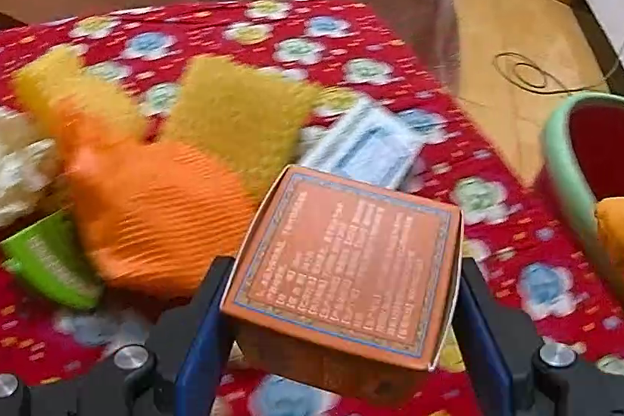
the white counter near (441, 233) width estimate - Not in the image.
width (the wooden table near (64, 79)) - Can't see any wooden table.
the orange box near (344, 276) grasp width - 49mm.
